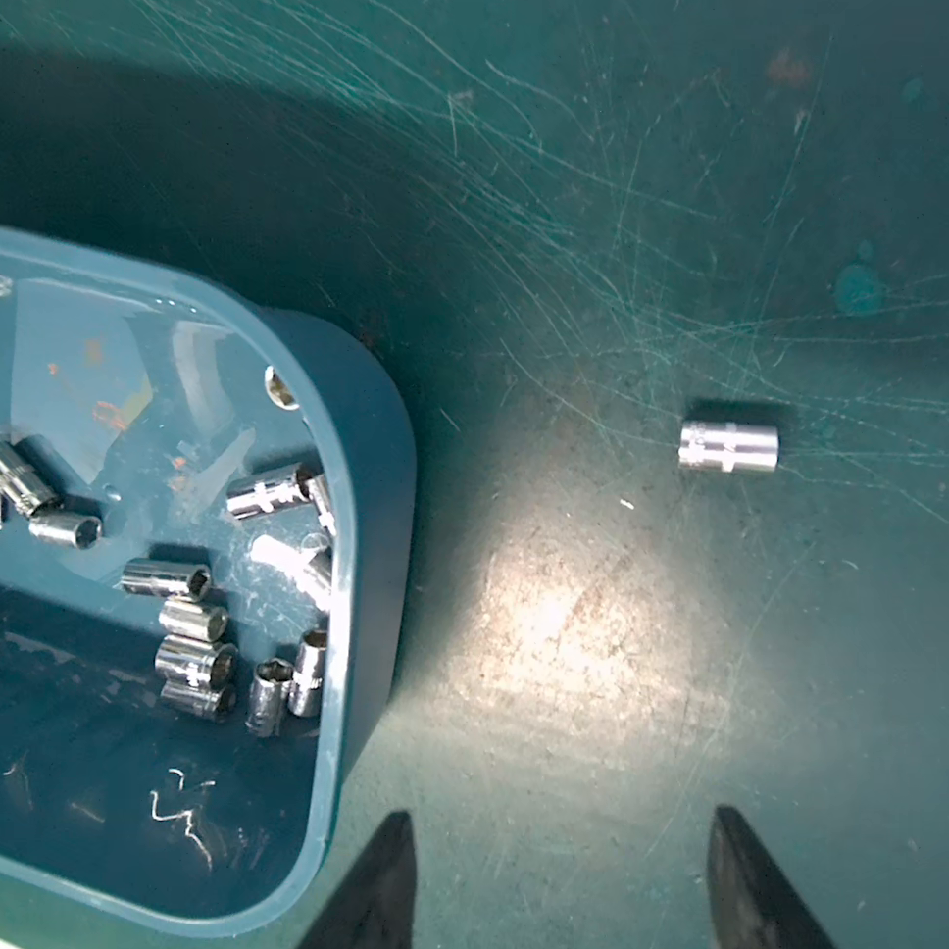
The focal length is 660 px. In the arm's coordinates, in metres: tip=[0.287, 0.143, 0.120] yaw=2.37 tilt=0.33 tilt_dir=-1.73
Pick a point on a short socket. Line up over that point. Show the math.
Short socket: at (729, 446)
Where the gripper would land: (631, 604)
Gap right in the picture ≈ 0.026 m
Gap up in the picture ≈ 0.048 m
Picture right, in the arm's axes = (cos(yaw), sin(yaw)) = (cos(2.37), sin(2.37)) = (-0.717, 0.697)
Picture up, in the arm's axes = (-sin(yaw), cos(yaw)) = (-0.697, -0.717)
Move = gap right · picture right + gap up · picture up = 0.026 · (-0.717, 0.697) + 0.048 · (-0.697, -0.717) = (-0.052, -0.016) m
Target = tip + move = (0.287, 0.143) + (-0.052, -0.016) = (0.235, 0.127) m
Length of the move = √((-0.052)² + (-0.016)²) = 0.054 m
Lined up before moving (within 0.02 m)? 0.054 ≥ 0.02, so no
